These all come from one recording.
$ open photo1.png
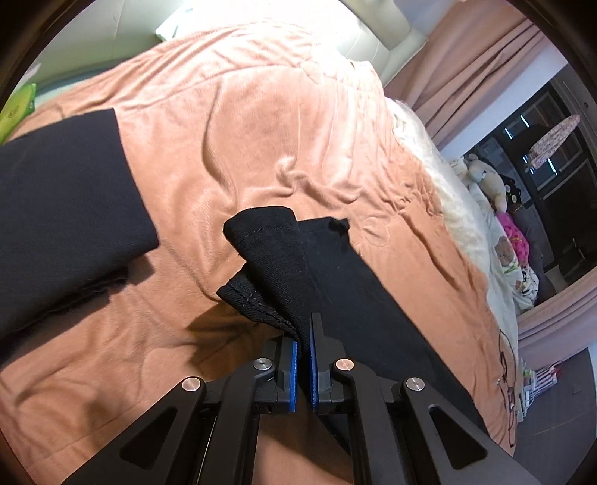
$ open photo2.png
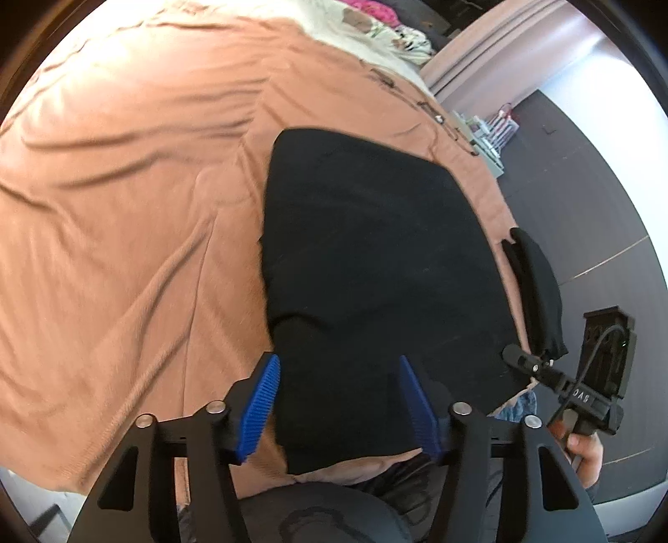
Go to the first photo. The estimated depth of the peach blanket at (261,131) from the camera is 27.5cm.
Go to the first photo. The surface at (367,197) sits 38.1cm from the camera.
